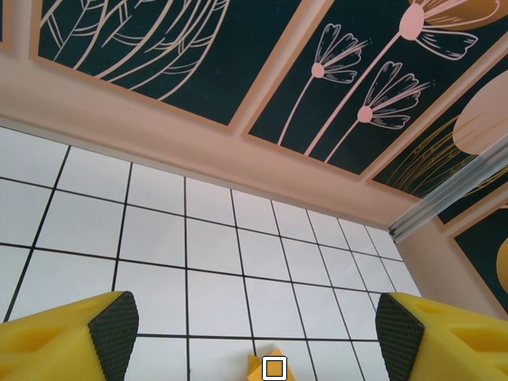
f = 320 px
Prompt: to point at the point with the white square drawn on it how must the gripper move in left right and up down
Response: 0.027 meters right; 0.333 meters down

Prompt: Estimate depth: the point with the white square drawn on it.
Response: 0.426 meters

